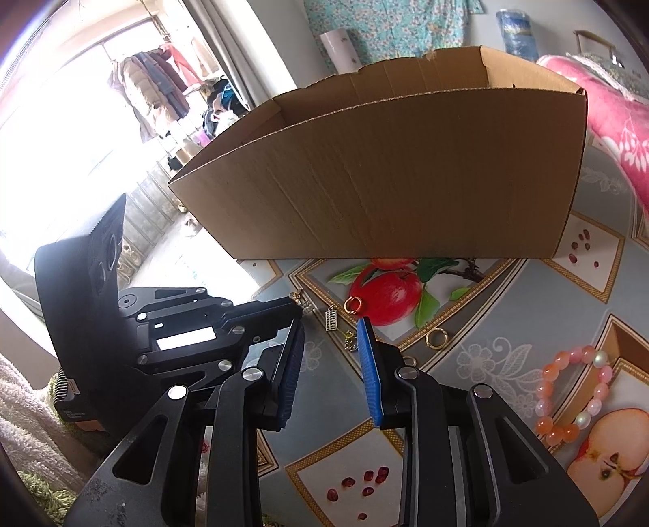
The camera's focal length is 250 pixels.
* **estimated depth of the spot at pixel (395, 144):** 10.2 centimetres
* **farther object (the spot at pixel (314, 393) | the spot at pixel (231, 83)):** The spot at pixel (231, 83)
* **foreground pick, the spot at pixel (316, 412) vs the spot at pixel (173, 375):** The spot at pixel (173, 375)
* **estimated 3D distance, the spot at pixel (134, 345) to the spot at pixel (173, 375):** 3.5 centimetres
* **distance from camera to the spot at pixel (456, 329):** 12.8 centimetres
